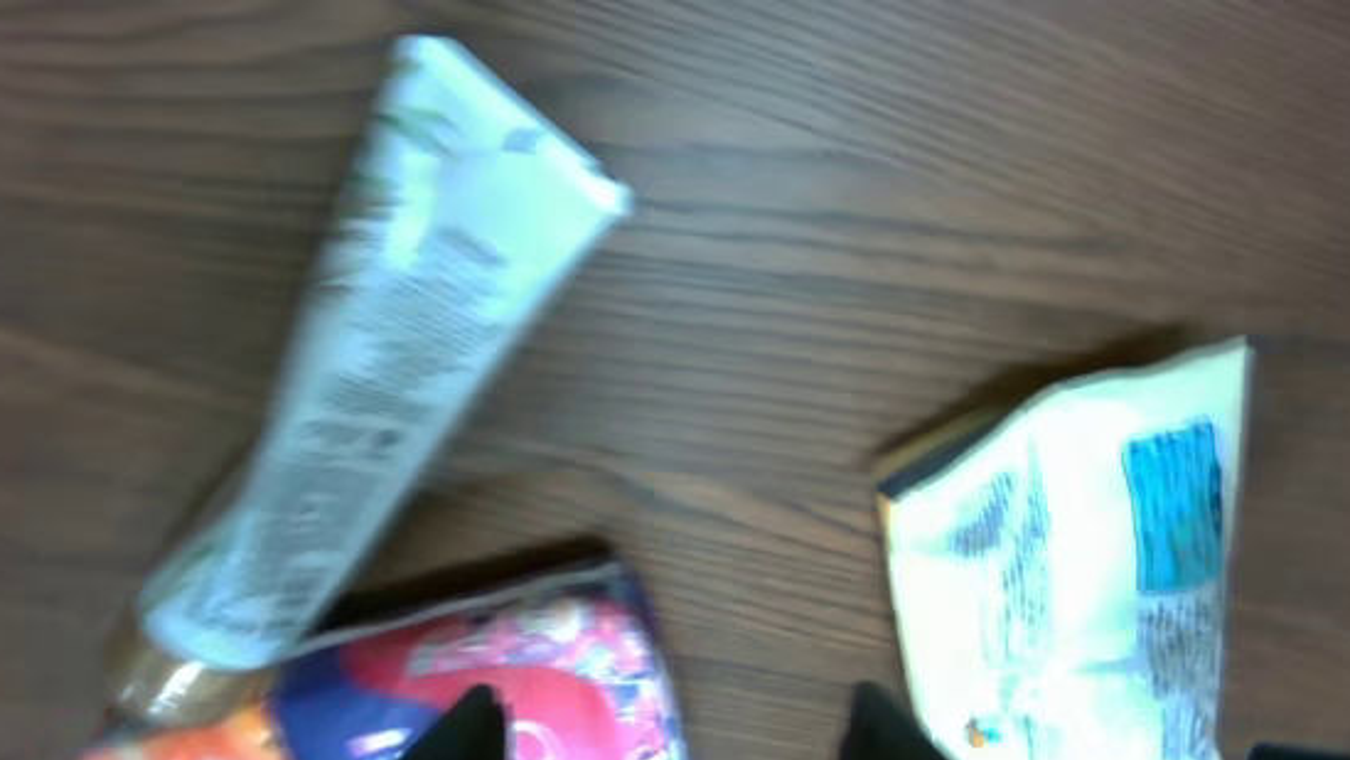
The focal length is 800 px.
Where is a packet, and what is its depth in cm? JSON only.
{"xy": [1056, 507], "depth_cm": 27.9}
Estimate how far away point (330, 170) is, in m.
0.240
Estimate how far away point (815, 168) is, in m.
0.257
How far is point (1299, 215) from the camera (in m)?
0.284
